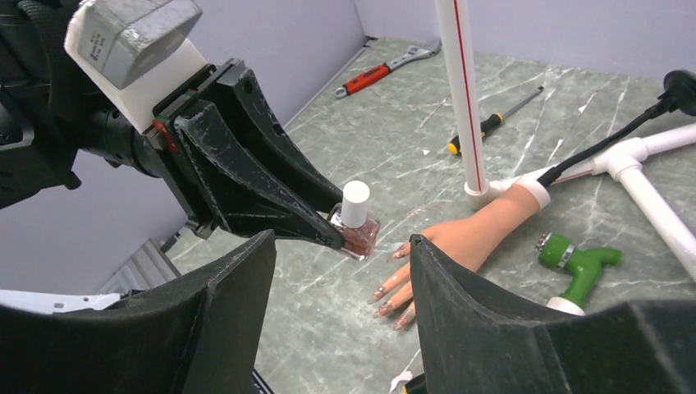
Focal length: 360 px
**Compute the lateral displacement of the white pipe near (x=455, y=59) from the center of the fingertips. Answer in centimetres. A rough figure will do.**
Right 10 cm

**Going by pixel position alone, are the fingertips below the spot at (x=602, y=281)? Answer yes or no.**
No

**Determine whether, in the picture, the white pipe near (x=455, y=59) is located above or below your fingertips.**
Above

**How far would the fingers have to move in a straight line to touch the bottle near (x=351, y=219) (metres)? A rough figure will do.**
0.07 m

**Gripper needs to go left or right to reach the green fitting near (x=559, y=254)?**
Right

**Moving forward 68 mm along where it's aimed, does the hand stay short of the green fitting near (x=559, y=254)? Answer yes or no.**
Yes

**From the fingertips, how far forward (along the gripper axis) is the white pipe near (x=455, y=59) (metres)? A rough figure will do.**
0.22 m

